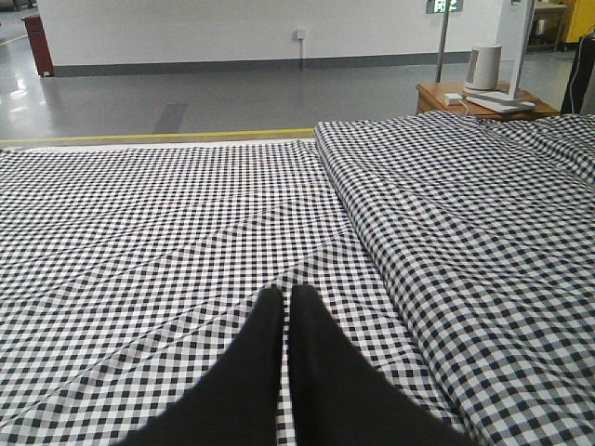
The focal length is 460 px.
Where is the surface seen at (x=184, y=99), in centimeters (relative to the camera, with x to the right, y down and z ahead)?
(-84.5, -85.2, 376.5)

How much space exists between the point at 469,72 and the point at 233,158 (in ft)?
3.708

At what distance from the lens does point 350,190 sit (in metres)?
1.030

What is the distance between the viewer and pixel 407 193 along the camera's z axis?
950 mm

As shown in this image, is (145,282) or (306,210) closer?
(145,282)

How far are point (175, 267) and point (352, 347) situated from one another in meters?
0.833

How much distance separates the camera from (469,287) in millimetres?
673

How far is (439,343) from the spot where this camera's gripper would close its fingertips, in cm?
56.2

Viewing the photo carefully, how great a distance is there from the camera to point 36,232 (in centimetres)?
101.7

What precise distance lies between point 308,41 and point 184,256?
4024 millimetres

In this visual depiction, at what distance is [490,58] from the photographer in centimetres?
181.8

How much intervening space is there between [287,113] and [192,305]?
8.969 ft

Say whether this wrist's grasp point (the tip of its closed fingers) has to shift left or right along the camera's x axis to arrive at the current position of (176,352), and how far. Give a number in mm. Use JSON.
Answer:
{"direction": "left", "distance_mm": 167}

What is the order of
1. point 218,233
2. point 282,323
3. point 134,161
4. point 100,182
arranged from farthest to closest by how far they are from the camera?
point 134,161, point 100,182, point 218,233, point 282,323

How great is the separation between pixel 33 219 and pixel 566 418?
107.3 centimetres

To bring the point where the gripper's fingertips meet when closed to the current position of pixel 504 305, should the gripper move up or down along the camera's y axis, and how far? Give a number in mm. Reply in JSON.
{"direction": "down", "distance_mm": 109}

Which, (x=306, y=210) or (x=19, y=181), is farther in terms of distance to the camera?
(x=19, y=181)

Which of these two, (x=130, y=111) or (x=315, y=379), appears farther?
(x=130, y=111)

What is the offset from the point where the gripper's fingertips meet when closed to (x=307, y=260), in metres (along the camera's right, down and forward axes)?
(0.037, 0.079, 0.754)

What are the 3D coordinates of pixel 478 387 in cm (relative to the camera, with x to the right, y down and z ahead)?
(22.3, 21.6, 54.2)

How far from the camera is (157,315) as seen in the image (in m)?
0.762

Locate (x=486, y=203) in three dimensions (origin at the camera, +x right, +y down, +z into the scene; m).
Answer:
(0.387, 0.000, 0.899)

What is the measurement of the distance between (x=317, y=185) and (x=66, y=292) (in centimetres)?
62.2

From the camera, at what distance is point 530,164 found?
103.7 cm

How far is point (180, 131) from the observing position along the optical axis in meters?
3.103

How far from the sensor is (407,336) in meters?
0.704

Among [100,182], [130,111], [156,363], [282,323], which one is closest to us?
[282,323]
